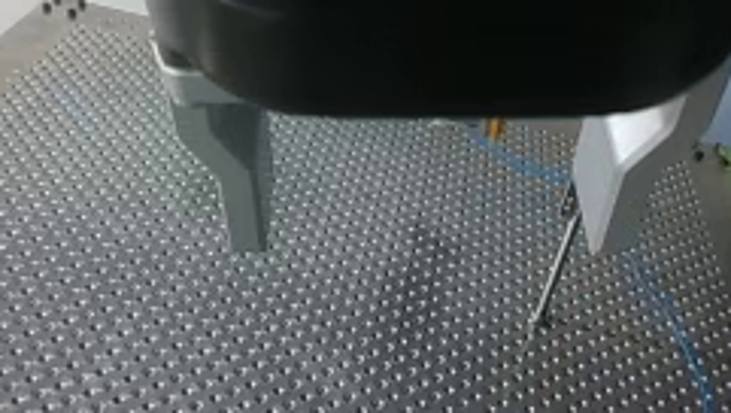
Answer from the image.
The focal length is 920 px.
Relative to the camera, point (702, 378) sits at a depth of 73.7 cm.
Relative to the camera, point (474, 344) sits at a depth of 72.4 cm.
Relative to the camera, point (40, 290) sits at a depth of 68.4 cm.
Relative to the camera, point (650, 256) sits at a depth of 87.3 cm.
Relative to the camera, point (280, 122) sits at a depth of 95.2 cm.
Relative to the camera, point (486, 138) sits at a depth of 100.8 cm.
